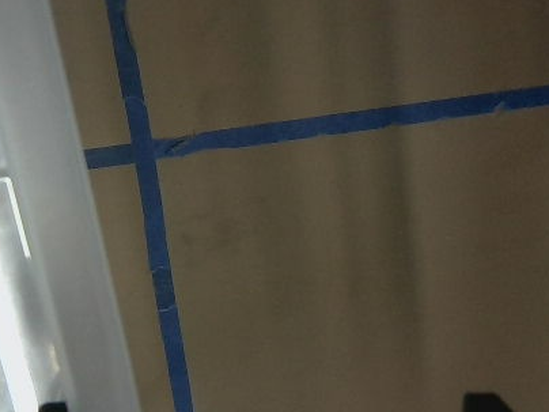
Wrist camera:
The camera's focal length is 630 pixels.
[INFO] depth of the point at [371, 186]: 324 mm
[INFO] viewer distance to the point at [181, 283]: 326 mm
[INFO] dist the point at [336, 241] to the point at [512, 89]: 114 mm
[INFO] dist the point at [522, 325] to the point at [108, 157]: 239 mm
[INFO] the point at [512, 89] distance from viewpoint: 318 mm
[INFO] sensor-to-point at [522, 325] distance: 359 mm
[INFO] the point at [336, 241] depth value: 330 mm
